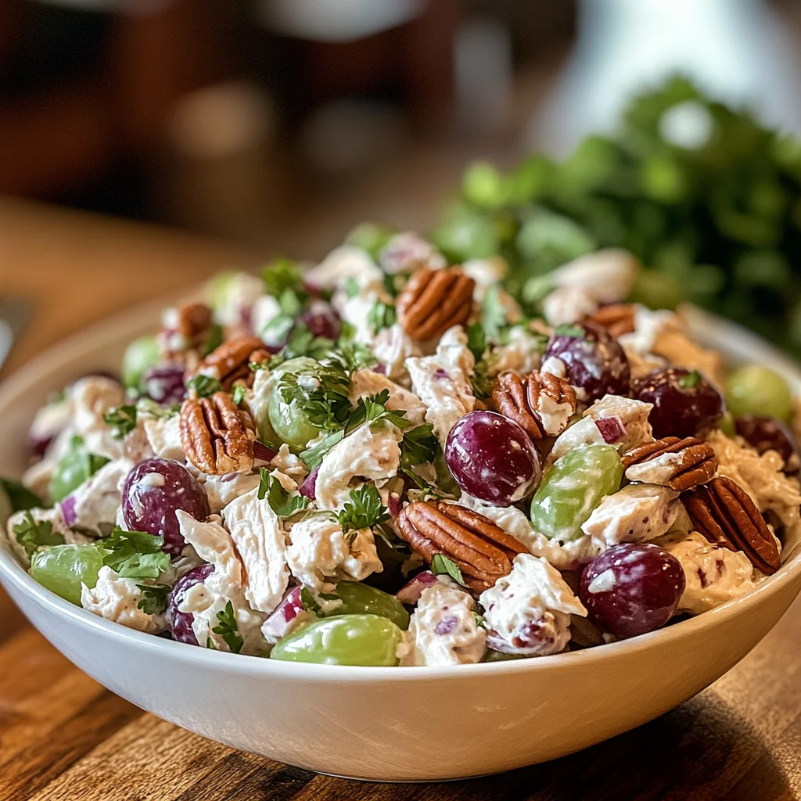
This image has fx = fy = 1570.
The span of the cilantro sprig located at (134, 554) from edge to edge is 10 mm.
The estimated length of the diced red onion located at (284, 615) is 12 mm.
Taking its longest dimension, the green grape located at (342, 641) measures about 26 mm.
